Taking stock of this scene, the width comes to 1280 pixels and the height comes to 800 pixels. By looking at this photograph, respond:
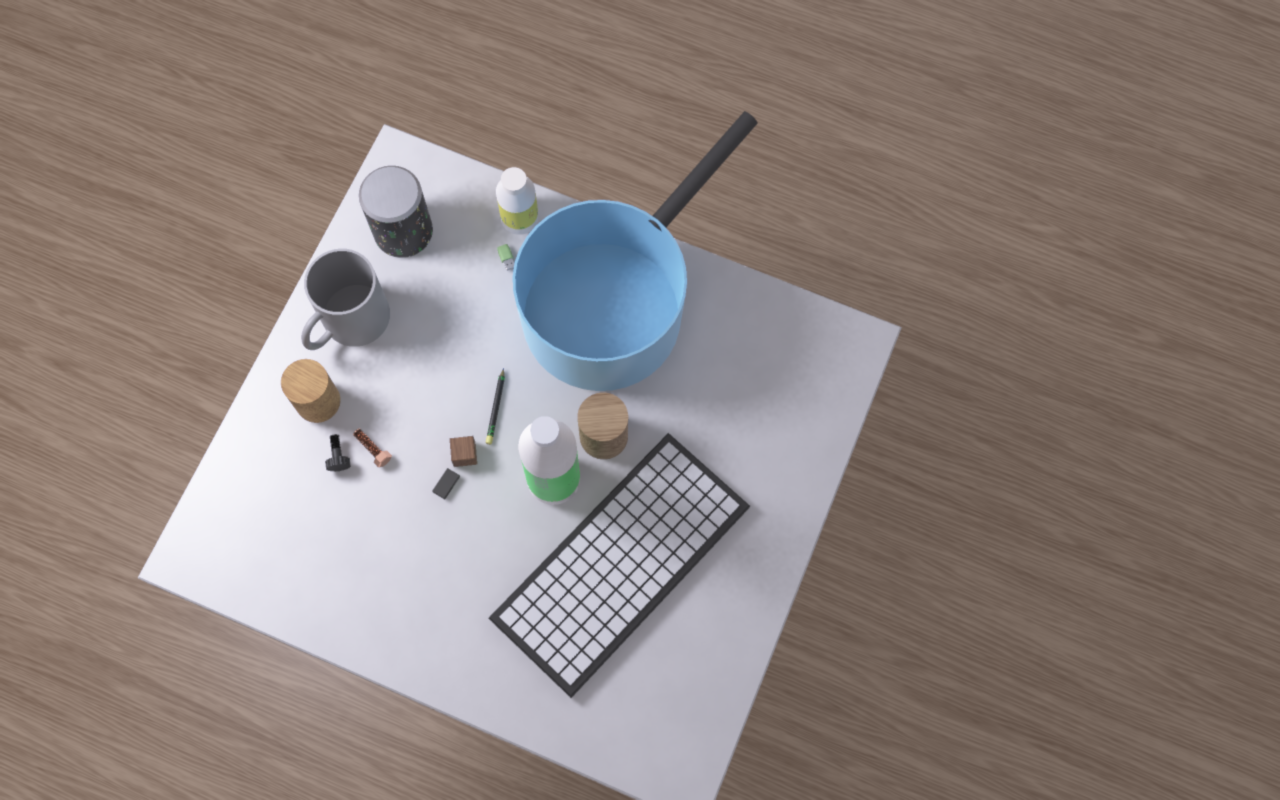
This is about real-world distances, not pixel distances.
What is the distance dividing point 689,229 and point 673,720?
1.263m

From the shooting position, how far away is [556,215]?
1654 millimetres

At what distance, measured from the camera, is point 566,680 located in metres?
1.581

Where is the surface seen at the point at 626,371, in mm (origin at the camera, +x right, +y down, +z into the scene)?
(-16, -33, 1646)

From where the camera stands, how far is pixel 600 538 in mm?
1631

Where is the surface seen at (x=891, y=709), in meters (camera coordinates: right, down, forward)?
(0.422, 0.519, 2.381)

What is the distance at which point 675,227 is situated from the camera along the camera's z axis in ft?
8.699

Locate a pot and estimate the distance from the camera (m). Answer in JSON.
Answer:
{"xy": [609, 283], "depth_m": 1.744}

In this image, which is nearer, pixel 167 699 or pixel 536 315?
pixel 536 315

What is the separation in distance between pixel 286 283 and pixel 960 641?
53.68 inches

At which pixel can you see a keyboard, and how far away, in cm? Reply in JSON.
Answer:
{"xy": [619, 564], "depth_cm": 162.2}

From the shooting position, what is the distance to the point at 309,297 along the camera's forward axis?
5.330 feet

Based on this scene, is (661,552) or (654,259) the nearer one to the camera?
(661,552)

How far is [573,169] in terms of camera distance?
268.7cm

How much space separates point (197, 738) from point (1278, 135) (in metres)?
2.264

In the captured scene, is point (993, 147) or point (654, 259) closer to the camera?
point (654, 259)

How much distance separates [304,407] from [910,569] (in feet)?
4.002

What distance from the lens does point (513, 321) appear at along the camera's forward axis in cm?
173.1

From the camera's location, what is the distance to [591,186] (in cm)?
267.6
